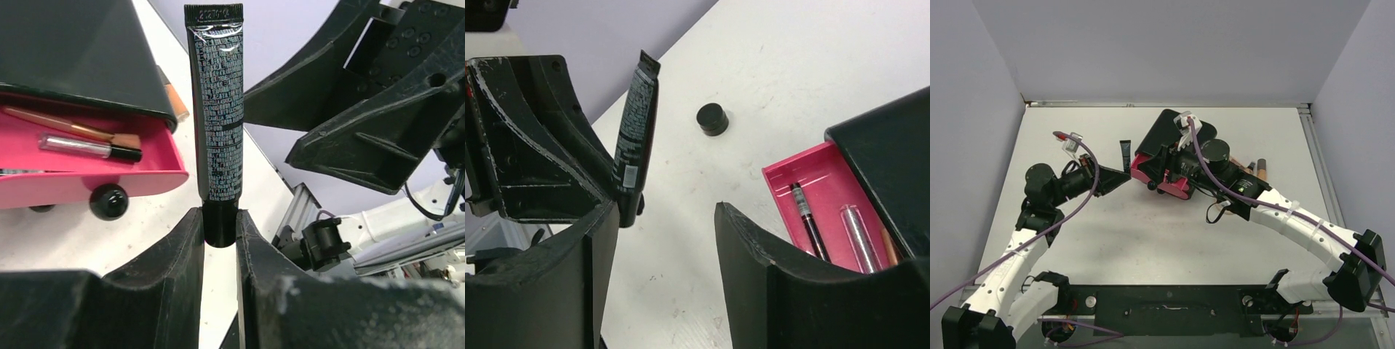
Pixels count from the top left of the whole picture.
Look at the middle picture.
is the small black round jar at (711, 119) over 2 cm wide Yep
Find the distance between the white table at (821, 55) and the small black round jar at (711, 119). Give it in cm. Approximately 20.6 cm
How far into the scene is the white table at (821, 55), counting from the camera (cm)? Approximately 52.3 cm
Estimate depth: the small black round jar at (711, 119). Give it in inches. Approximately 20.5 in
